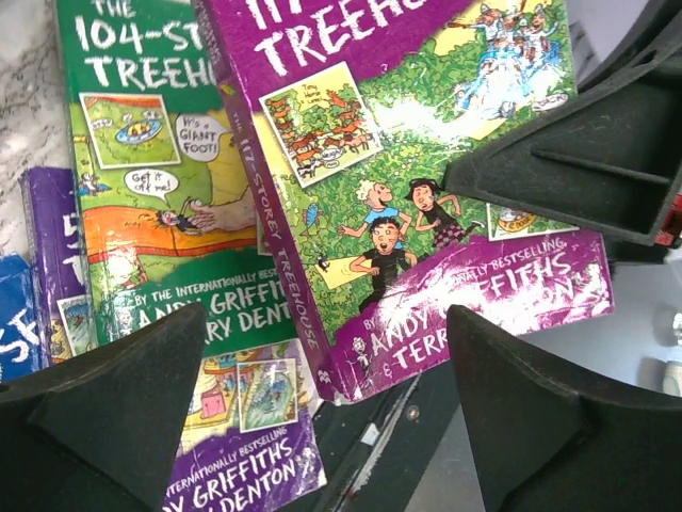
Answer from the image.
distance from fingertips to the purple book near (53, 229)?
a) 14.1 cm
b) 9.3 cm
a
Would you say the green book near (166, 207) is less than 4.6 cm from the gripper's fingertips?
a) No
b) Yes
a
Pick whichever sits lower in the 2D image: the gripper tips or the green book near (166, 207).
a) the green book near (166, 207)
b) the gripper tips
b
